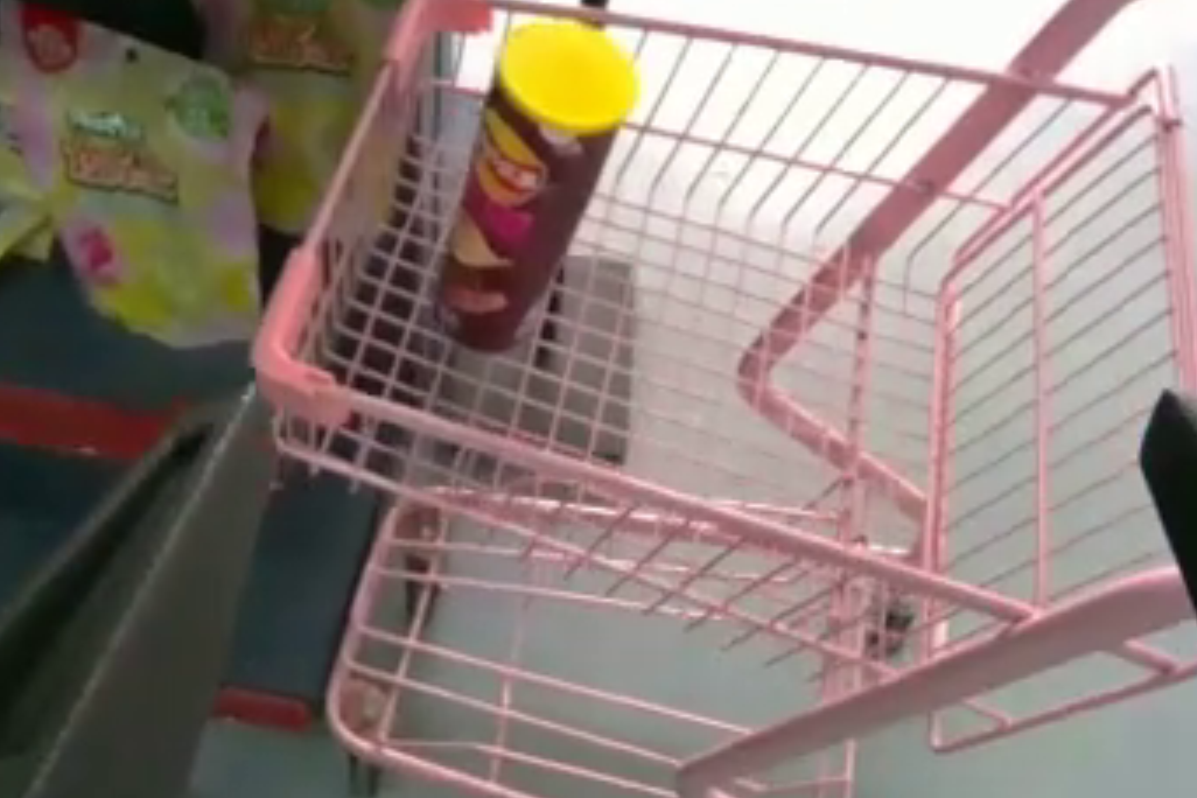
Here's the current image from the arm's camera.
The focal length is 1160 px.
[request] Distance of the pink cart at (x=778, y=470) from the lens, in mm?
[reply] Around 1406 millimeters.
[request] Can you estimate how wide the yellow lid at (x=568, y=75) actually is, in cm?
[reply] Around 6.5 centimeters across.
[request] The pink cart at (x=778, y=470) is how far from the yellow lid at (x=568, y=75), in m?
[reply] Somewhere around 0.915 meters.
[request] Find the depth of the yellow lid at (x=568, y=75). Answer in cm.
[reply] About 53.8 centimeters from the camera.
